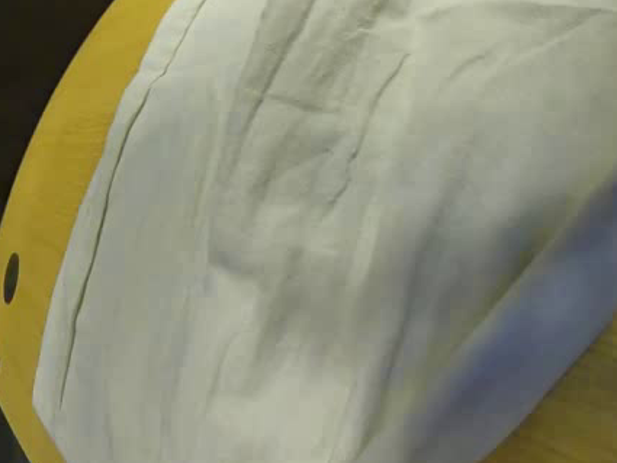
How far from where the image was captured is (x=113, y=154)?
276 mm

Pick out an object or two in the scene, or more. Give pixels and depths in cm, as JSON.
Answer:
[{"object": "trousers", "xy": [386, 187], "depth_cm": 14.0}]

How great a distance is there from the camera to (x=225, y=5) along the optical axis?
0.251m

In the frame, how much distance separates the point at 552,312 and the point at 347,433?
71 mm

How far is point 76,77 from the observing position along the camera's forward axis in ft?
1.338

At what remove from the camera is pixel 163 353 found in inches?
7.39

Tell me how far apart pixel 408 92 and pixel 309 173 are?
0.046 metres

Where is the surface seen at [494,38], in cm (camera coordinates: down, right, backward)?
(-7.5, 5.6, -13.2)

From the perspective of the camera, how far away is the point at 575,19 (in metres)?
0.114

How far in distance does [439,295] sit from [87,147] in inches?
11.67

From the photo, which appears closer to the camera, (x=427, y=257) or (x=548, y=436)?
(x=548, y=436)

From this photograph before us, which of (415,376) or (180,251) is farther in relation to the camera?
(180,251)

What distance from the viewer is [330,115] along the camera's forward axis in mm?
163

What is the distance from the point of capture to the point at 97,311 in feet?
0.782

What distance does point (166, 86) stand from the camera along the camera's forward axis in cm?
26.0

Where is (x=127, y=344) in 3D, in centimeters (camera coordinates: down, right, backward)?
(5.8, -9.0, -21.0)

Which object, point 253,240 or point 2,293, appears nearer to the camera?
point 253,240

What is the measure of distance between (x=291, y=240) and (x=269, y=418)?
0.069 metres
